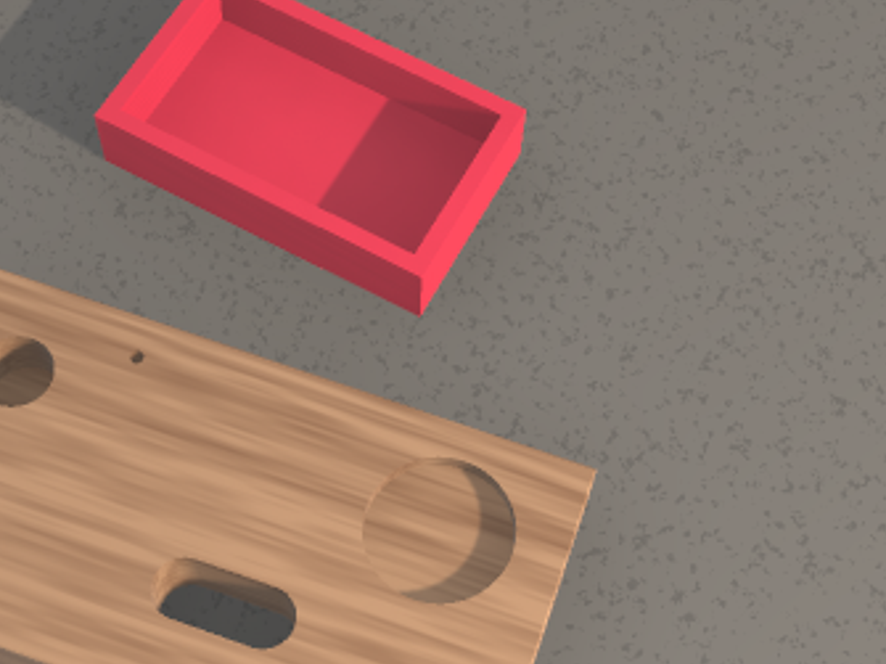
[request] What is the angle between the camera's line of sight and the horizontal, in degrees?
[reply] 64°.
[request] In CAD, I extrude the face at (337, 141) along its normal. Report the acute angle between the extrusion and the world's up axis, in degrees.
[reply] 0°.
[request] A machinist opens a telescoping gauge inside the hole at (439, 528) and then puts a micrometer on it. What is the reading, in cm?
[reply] 4.3 centimeters.
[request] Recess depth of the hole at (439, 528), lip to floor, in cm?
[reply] 0.6 centimeters.
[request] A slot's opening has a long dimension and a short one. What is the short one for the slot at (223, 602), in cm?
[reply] 1.8 centimeters.
